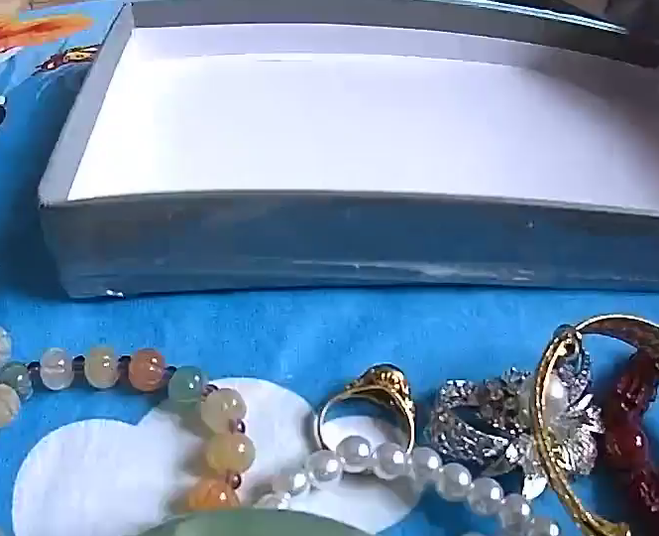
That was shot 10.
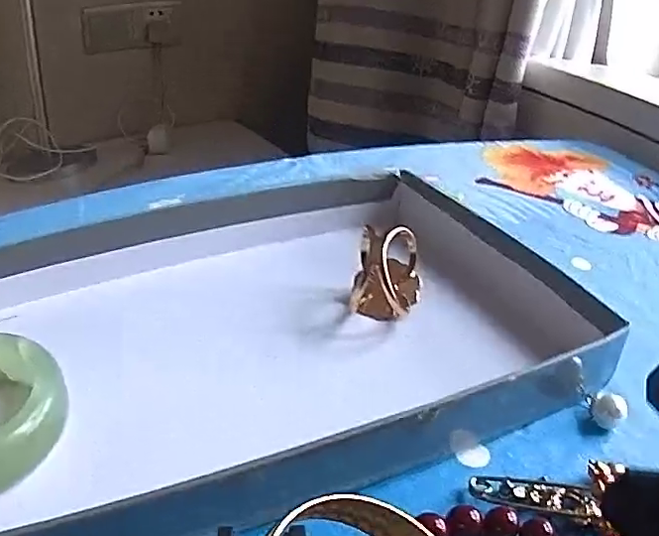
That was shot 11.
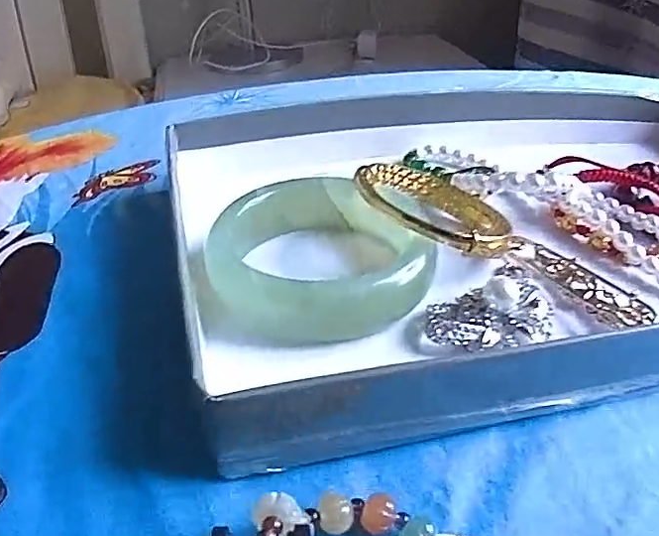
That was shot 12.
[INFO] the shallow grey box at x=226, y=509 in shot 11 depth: 0.154 metres
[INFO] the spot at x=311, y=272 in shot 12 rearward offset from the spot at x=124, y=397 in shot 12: 0.045 metres
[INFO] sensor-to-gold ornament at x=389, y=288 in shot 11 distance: 0.264 metres
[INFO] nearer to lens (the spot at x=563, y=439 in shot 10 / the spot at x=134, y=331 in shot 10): the spot at x=563, y=439 in shot 10
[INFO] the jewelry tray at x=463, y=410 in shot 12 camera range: 0.153 metres
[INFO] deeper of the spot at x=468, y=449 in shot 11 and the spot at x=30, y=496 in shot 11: the spot at x=468, y=449 in shot 11
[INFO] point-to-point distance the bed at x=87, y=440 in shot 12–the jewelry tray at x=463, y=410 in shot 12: 0.106 metres
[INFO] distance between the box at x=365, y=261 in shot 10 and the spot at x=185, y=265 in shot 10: 0.045 metres
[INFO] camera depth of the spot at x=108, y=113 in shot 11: 1.023 metres
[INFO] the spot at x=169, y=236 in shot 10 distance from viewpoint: 0.143 metres
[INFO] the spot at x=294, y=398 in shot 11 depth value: 0.218 metres
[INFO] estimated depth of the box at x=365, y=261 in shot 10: 0.156 metres
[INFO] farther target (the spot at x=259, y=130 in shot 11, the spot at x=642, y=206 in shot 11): the spot at x=259, y=130 in shot 11
